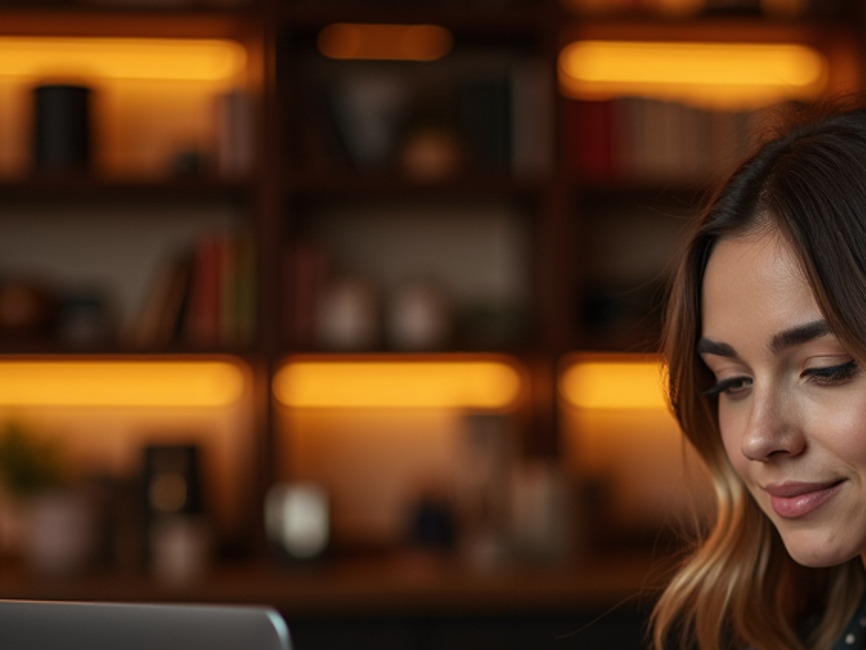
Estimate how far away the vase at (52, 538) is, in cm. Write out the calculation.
Opposite edges: (57, 490), (57, 577)
True span ~ 19.4 cm
Apparent span = 577 - 490 = 87 px
Focal length ~ 1870 px
Distance from the camera = focal length * true span / apparent span = 1870 * 19.4 / 87 = 417.0 cm
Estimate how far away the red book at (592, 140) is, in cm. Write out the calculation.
Opposite edges: (592, 100), (592, 180)
True span ~ 19.2 cm
Apparent span = 180 - 100 = 80 px
Distance from the camera = focal length * true span / apparent span = 1870 * 19.2 / 80 = 448.8 cm
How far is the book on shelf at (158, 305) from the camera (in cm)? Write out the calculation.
Opposite edges: (191, 246), (138, 348)
True span ~ 26.9 cm
Apparent span = sqrt((191 - 138)**2 + (348 - 246)**2) = 115 px
Distance from the camera = focal length * true span / apparent span = 1870 * 26.9 / 115 = 437.4 cm
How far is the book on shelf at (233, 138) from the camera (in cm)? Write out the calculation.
Opposite edges: (236, 90), (235, 176)
True span ~ 20.1 cm
Apparent span = sqrt((236 - 235)**2 + (176 - 90)**2) = 86 px
Distance from the camera = focal length * true span / apparent span = 1870 * 20.1 / 86 = 437.1 cm
